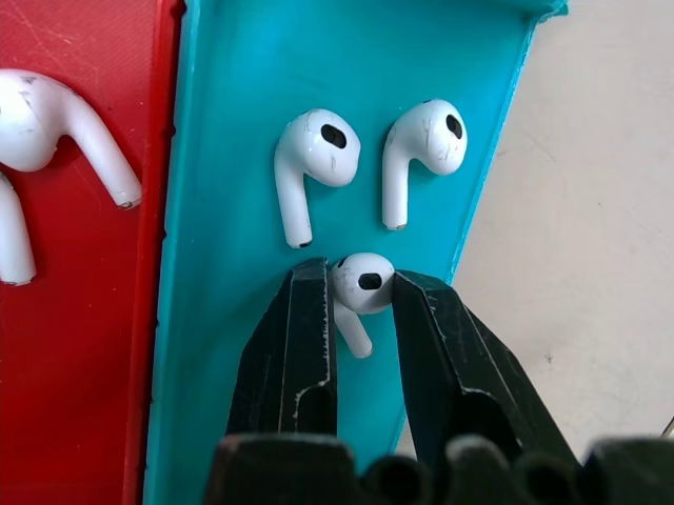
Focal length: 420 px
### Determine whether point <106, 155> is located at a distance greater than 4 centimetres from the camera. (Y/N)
Y

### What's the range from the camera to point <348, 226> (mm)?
108 millimetres

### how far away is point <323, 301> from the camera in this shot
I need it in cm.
7.5 centimetres

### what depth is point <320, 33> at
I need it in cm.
9.0 centimetres

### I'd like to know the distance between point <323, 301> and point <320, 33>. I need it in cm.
5.9 centimetres

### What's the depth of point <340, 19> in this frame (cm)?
9.1 centimetres

